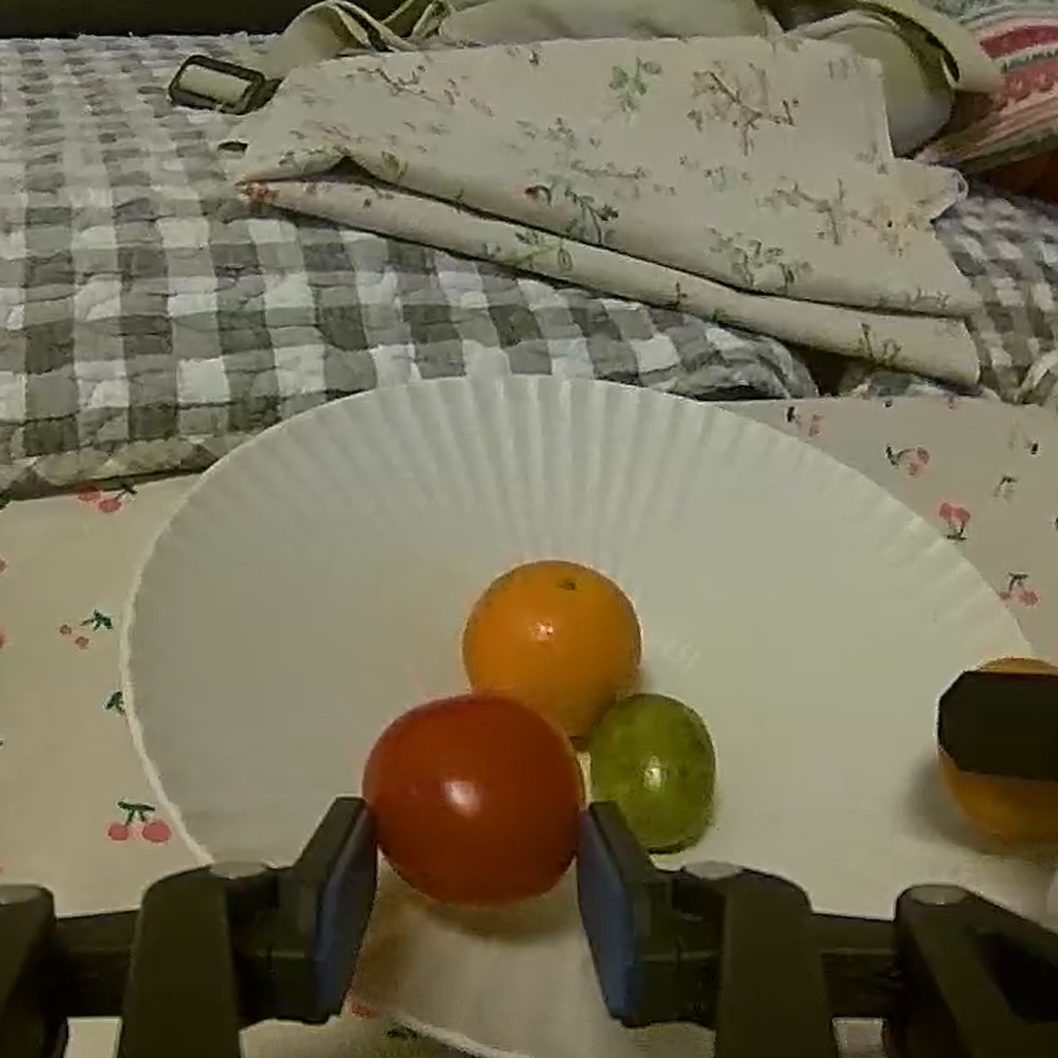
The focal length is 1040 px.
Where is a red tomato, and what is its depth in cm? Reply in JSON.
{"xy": [472, 790], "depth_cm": 14.8}
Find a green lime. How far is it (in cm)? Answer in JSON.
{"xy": [649, 740], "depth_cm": 21.7}
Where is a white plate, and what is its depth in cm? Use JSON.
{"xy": [301, 596], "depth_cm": 24.3}
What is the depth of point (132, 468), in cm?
29.5
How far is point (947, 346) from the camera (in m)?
0.387
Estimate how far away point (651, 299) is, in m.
0.369
